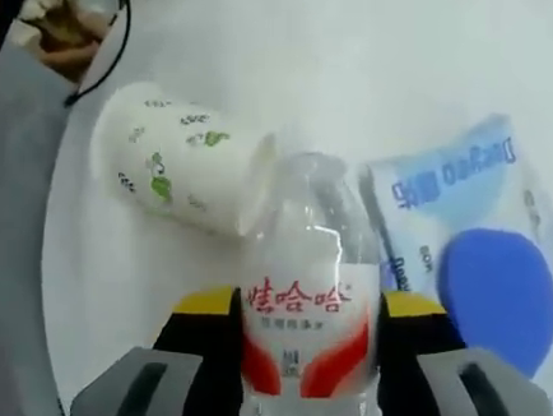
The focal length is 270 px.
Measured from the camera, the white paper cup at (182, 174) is 11 cm away.
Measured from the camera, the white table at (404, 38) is 18 cm away.
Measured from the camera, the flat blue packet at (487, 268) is 11 cm away.
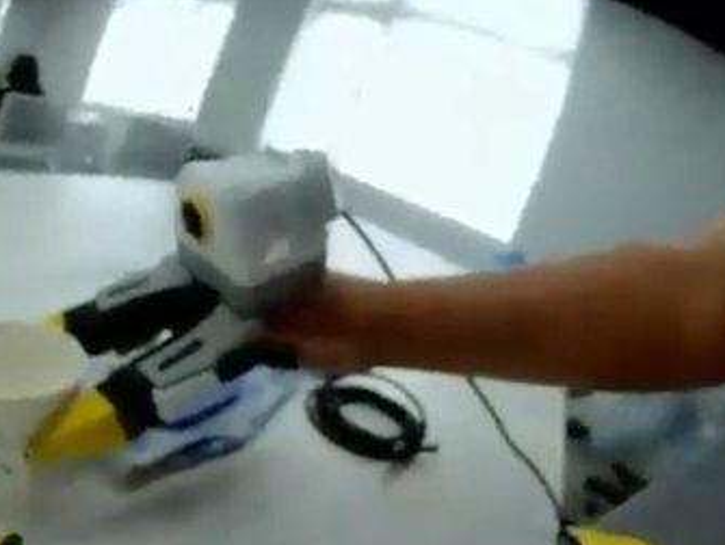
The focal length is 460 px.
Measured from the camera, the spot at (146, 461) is 23 cm away.
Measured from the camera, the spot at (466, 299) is 26 cm away.
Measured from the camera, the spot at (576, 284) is 25 cm away.
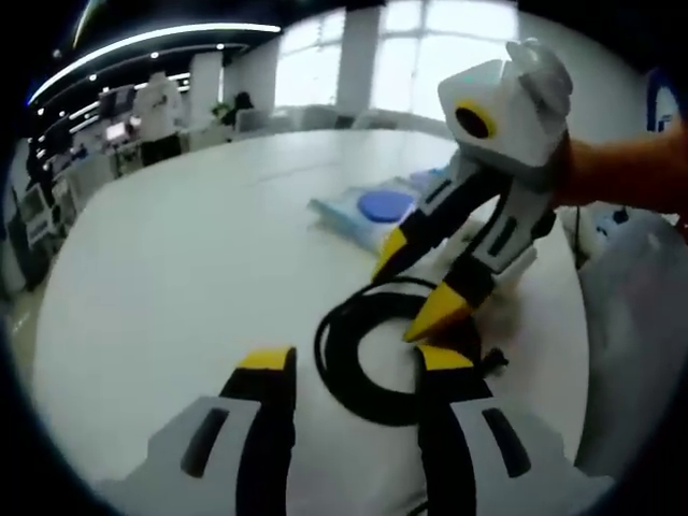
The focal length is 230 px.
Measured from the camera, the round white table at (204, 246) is 22 cm away.
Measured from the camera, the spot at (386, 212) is 29 cm away.
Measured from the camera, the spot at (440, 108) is 208 cm away.
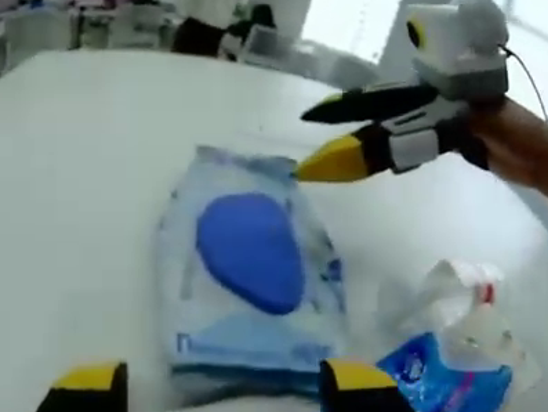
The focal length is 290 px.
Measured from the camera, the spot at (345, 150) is 15 cm away.
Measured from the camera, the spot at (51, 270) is 13 cm away.
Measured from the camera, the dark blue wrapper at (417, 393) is 11 cm away.
